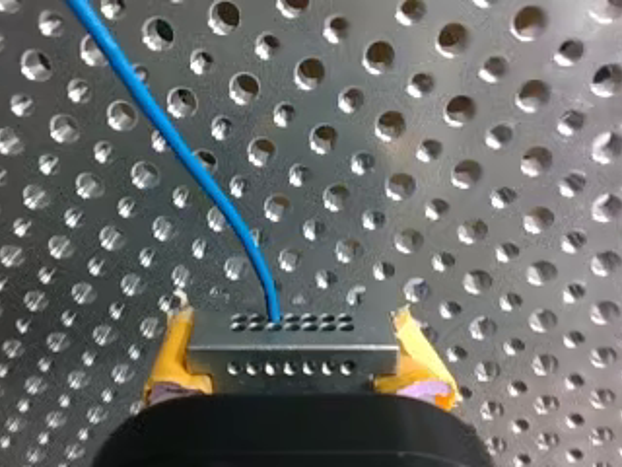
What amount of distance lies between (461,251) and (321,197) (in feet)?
0.166

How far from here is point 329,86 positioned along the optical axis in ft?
0.570

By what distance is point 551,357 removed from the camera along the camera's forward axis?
0.718 ft

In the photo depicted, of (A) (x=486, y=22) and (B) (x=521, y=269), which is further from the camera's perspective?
(B) (x=521, y=269)

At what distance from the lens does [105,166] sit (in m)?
0.190

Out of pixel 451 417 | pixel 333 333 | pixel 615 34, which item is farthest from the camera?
pixel 615 34

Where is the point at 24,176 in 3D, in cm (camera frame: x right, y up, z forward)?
(-9.6, 1.9, 19.3)

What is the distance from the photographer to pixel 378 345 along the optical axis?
12.1 centimetres

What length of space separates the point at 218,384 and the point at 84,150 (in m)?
0.102

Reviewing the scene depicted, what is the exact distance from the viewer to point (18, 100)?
0.182 metres

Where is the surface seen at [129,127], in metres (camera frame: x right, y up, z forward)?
(-0.057, 0.033, 0.183)

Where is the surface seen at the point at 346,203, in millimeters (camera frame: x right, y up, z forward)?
(12, 10, 192)

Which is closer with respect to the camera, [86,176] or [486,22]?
[486,22]

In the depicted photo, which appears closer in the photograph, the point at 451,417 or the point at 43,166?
the point at 451,417

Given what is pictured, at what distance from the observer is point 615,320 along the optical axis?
20.7cm

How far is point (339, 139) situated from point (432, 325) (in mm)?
79

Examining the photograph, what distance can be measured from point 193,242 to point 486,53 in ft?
0.360

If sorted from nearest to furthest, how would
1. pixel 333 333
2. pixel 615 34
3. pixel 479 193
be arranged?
pixel 333 333 < pixel 615 34 < pixel 479 193

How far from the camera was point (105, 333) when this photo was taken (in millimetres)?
226

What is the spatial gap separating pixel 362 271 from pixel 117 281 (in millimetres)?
89

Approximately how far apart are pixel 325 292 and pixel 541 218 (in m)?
0.075

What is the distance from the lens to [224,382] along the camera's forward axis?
0.123m

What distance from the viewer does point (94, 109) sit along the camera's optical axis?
0.593 feet
